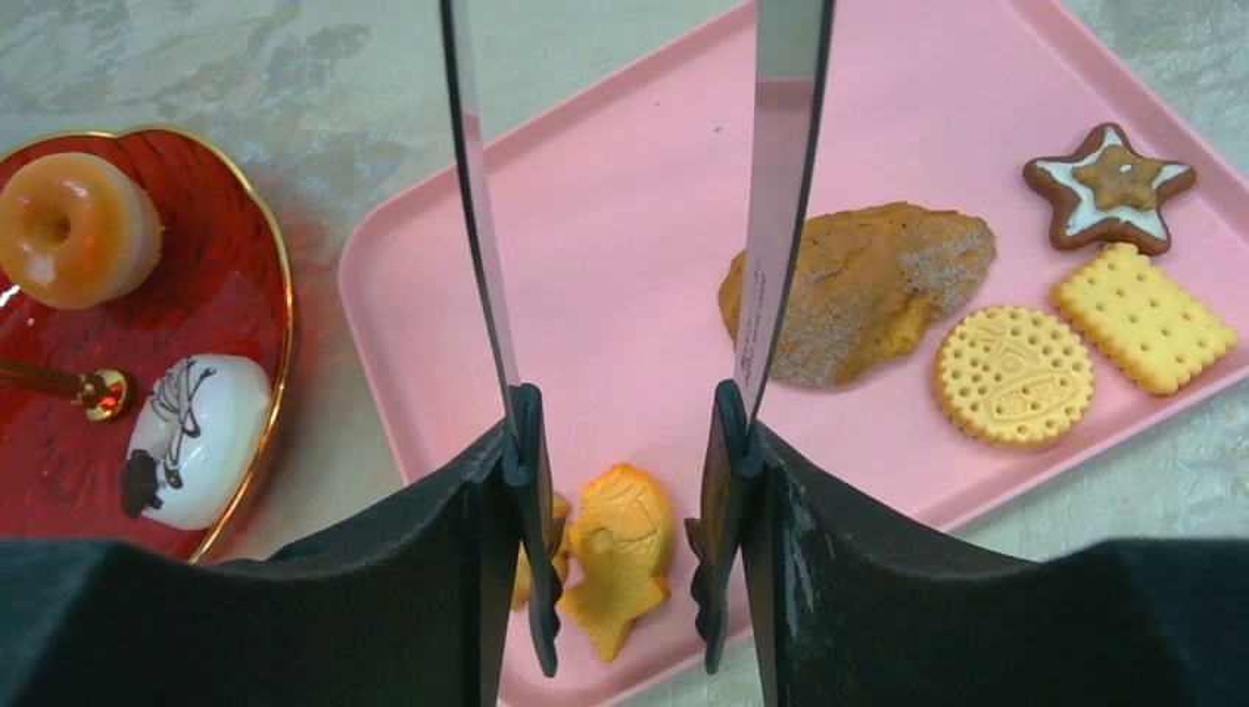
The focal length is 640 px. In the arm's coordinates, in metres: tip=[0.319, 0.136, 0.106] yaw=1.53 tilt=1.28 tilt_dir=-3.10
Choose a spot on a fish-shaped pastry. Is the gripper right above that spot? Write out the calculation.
Fish-shaped pastry: pixel (622, 533)
Where the gripper would land: (692, 491)
Gap right in the picture ≈ -0.022 m
Gap up in the picture ≈ -0.016 m
Picture right, in the arm's axes = (cos(yaw), sin(yaw)) = (cos(1.53), sin(1.53)) = (0.041, 0.999)
Picture up, in the arm's axes = (-sin(yaw), cos(yaw)) = (-0.999, 0.041)
Move = gap right · picture right + gap up · picture up = -0.022 · (0.041, 0.999) + (-0.016) · (-0.999, 0.041) = (0.015, -0.023) m
Target = tip + move = (0.319, 0.136) + (0.015, -0.023) = (0.334, 0.113) m
Length of the move = √(0.015² + (-0.023)²) = 0.027 m
Lined up (within 0.02 m)? 0.027 ≥ 0.02, so no
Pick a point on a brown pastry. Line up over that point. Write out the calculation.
Brown pastry: pixel (896, 258)
Where the gripper would land: (692, 491)
Gap right in the picture ≈ 0.076 m
Gap up in the picture ≈ 0.072 m
Picture right, in the arm's axes = (cos(yaw), sin(yaw)) = (cos(1.53), sin(1.53)) = (0.041, 0.999)
Picture up, in the arm's axes = (-sin(yaw), cos(yaw)) = (-0.999, 0.041)
Move = gap right · picture right + gap up · picture up = 0.076 · (0.041, 0.999) + 0.072 · (-0.999, 0.041) = (-0.069, 0.079) m
Target = tip + move = (0.319, 0.136) + (-0.069, 0.079) = (0.250, 0.215) m
Length of the move = √((-0.069)² + 0.079²) = 0.105 m
Lined up to begin with (within 0.02 m)? 0.105 ≥ 0.02, so no
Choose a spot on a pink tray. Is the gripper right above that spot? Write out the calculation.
Pink tray: pixel (974, 81)
Where the gripper would land: (692, 491)
Gap right in the picture ≈ 0.119 m
Gap up in the picture ≈ 0.155 m
Picture right, in the arm's axes = (cos(yaw), sin(yaw)) = (cos(1.53), sin(1.53)) = (0.041, 0.999)
Picture up, in the arm's axes = (-sin(yaw), cos(yaw)) = (-0.999, 0.041)
Move = gap right · picture right + gap up · picture up = 0.119 · (0.041, 0.999) + 0.155 · (-0.999, 0.041) = (-0.150, 0.125) m
Target = tip + move = (0.319, 0.136) + (-0.150, 0.125) = (0.169, 0.261) m
Length of the move = √((-0.150)² + 0.125²) = 0.195 m
Lined up (within 0.02 m)? 0.195 ≥ 0.02, so no
